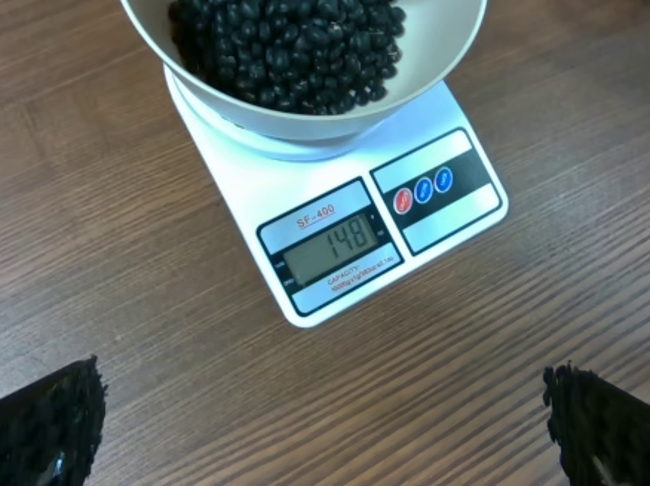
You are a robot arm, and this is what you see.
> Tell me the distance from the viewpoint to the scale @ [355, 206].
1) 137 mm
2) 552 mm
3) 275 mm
3
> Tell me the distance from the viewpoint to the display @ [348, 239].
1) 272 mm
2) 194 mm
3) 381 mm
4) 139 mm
1
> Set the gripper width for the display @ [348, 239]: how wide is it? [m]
0.020 m
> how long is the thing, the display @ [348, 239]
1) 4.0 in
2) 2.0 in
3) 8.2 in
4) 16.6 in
2
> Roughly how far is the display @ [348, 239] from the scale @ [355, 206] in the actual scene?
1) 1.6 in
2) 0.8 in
2
